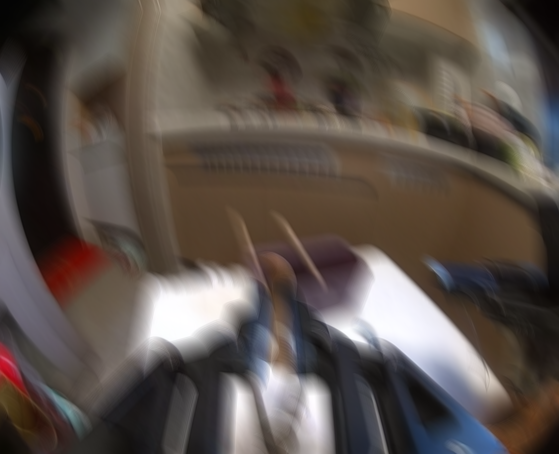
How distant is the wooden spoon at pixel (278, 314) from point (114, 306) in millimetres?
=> Approximately 1278 millimeters
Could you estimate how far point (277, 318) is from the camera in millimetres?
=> Approximately 120 millimeters
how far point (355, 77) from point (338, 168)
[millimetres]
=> Approximately 779 millimeters
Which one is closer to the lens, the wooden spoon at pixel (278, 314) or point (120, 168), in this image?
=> The wooden spoon at pixel (278, 314)
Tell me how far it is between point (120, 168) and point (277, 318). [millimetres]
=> Approximately 1569 millimeters
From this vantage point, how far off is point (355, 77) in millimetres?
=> Approximately 968 millimeters
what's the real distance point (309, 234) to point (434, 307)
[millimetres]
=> Approximately 607 millimeters
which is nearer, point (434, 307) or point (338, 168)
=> Point (434, 307)
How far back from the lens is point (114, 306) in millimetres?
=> Approximately 917 millimeters
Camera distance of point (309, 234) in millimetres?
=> Approximately 908 millimeters
